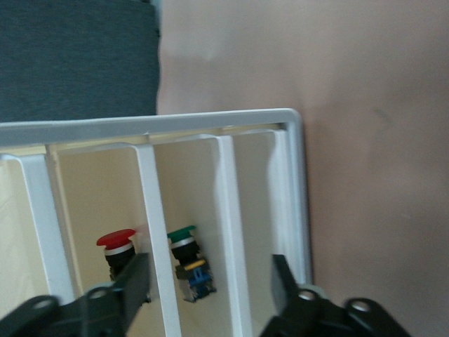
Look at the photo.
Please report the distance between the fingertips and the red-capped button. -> 0.165m
